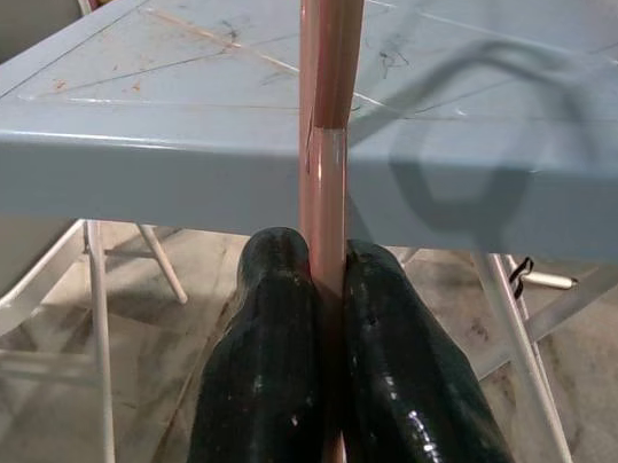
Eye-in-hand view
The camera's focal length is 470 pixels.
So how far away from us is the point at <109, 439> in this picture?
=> 78.8cm
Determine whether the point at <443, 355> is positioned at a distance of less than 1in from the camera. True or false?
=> False
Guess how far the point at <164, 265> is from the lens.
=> 102.2cm
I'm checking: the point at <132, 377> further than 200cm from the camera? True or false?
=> False
